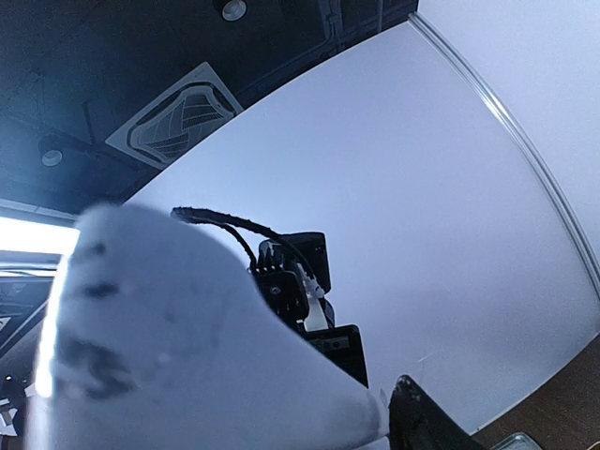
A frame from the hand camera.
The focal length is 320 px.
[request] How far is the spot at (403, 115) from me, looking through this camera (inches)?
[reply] 27.6 inches
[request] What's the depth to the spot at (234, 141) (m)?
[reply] 0.780 meters
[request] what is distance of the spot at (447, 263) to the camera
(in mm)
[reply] 640 millimeters
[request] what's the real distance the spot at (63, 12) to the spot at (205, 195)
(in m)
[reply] 1.648 meters
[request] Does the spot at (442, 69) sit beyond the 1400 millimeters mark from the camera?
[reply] no
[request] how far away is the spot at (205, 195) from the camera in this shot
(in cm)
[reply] 77.4 centimeters
